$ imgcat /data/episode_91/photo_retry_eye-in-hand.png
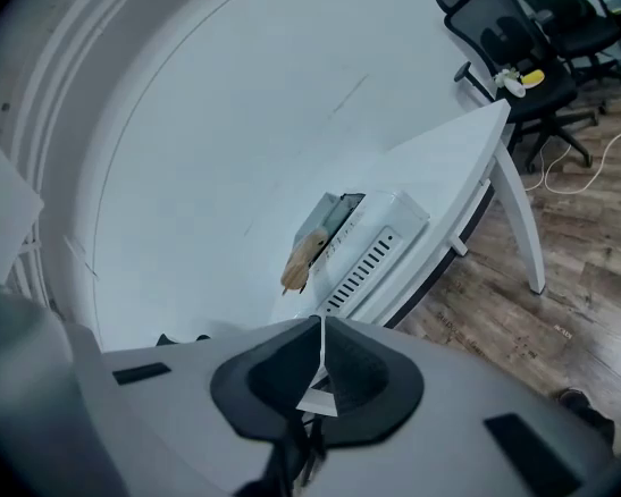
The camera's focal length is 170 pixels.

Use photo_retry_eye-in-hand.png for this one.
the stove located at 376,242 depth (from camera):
22.0 cm
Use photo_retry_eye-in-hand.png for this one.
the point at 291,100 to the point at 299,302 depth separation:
35.9 cm
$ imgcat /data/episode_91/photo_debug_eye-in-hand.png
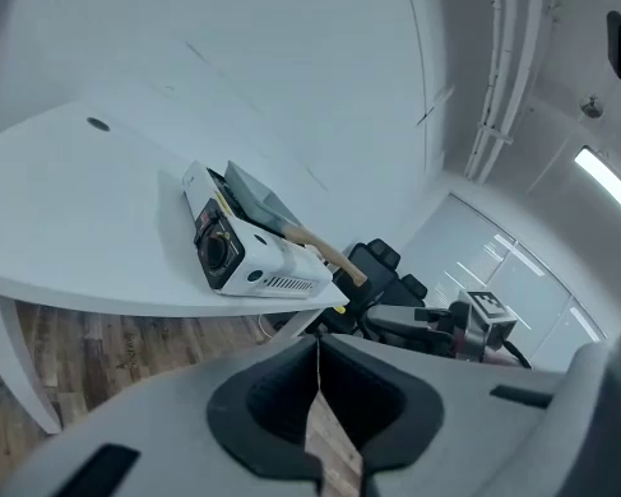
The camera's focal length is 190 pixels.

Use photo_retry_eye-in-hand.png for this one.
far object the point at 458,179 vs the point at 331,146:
the point at 331,146
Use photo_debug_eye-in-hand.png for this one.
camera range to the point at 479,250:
200.7 cm
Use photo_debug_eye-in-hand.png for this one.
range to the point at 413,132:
132.3 cm
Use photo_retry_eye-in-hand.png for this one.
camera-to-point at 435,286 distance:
95.7 cm
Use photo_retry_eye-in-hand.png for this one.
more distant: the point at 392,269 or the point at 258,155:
the point at 258,155
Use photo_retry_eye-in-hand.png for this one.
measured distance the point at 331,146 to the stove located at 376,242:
67.4 cm
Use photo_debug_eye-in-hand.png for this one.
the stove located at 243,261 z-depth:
22.5 cm
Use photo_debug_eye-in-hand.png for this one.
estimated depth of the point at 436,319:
20.5 cm
